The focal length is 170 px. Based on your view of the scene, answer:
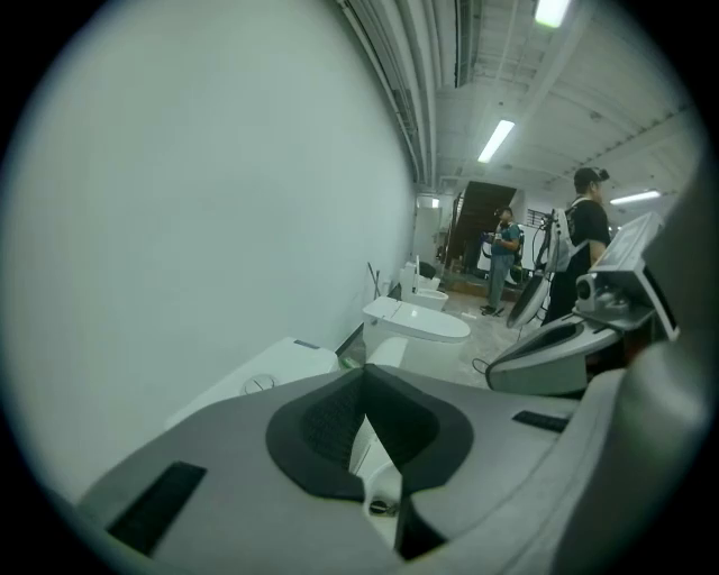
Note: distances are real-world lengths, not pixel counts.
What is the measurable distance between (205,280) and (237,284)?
0.110 m

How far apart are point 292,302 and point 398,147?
7.873 ft

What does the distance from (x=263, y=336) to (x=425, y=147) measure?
9.847 feet

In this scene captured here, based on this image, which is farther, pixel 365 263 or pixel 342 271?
pixel 365 263

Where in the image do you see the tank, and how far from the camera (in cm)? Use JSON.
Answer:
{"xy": [264, 383], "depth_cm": 23.9}

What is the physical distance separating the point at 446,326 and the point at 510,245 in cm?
192.9

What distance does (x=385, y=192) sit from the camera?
1.718 meters

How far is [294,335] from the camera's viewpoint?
781mm

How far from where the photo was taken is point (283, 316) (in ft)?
2.287

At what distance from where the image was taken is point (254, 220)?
0.490 m

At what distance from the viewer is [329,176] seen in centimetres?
81.1

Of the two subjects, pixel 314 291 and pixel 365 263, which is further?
pixel 365 263

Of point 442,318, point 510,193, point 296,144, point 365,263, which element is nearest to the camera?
point 296,144

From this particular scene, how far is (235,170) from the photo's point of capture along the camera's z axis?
375mm

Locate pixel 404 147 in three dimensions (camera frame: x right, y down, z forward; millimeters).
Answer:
(675, -2174, 2202)

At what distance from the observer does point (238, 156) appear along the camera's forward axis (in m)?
0.368

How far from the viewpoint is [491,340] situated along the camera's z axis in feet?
5.237

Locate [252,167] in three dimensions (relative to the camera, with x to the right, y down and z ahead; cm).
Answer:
(-34.9, -37.6, 42.2)
